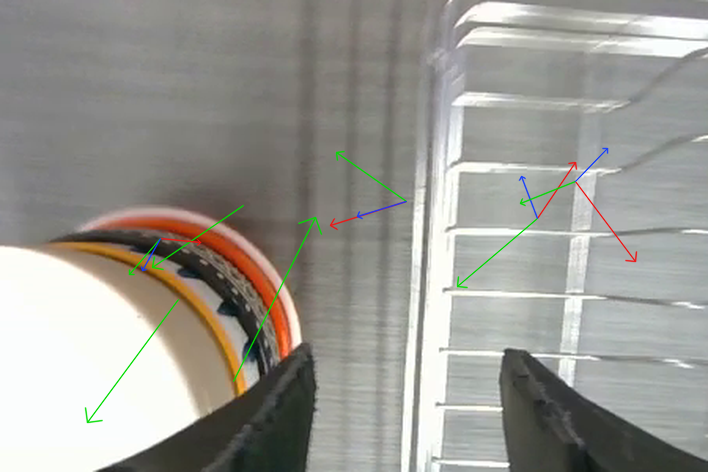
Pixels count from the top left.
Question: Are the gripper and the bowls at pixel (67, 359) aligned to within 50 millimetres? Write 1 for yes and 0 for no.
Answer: 0

